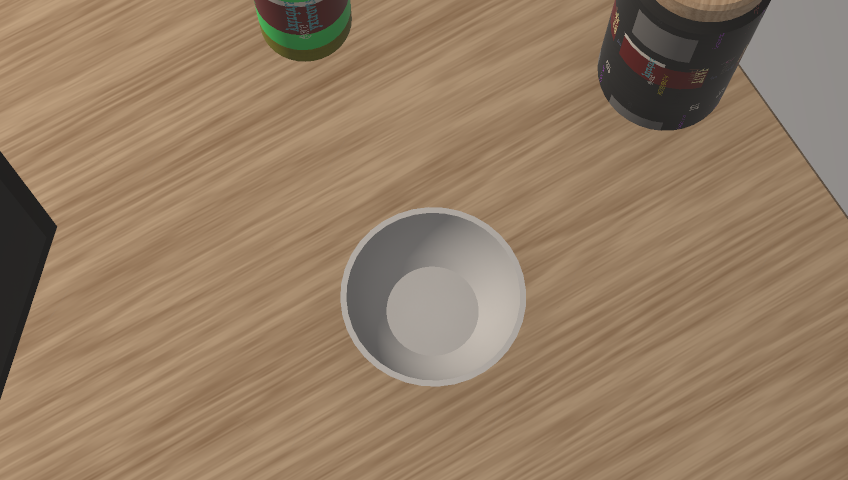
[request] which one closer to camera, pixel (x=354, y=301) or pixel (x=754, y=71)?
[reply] Pixel (x=354, y=301), by the look of it.
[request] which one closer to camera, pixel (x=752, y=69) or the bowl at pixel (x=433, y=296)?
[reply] The bowl at pixel (x=433, y=296), by the look of it.
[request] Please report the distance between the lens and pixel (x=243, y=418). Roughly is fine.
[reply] 29 inches or so.
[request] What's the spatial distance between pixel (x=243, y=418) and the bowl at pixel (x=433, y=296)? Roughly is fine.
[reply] Estimated: 5 inches.
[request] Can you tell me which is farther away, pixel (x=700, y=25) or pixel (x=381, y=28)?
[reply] Pixel (x=381, y=28) is more distant.
